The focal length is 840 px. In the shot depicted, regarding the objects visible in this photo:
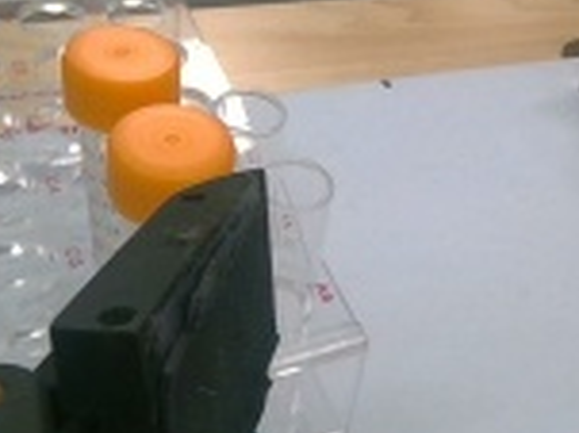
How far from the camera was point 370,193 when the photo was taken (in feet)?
1.042

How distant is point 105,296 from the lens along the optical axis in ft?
0.249

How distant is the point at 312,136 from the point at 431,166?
0.049m

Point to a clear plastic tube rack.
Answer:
(47, 166)

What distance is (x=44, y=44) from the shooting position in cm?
24.6

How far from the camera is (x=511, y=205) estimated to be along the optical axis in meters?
0.320

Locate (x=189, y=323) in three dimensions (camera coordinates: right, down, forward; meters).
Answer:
(-0.008, 0.010, 0.077)

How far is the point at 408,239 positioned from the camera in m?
0.302

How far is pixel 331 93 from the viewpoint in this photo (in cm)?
36.0

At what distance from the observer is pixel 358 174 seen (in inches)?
12.76

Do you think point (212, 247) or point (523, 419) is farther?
point (523, 419)

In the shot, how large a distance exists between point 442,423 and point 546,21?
301mm

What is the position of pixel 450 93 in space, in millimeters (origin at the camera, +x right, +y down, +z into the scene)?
(73, -55, 370)

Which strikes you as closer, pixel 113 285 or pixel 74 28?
pixel 113 285

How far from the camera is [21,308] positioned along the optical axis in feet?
0.593

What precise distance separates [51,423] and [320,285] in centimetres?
12.3

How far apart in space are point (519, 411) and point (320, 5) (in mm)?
271

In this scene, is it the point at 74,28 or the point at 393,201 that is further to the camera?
the point at 393,201
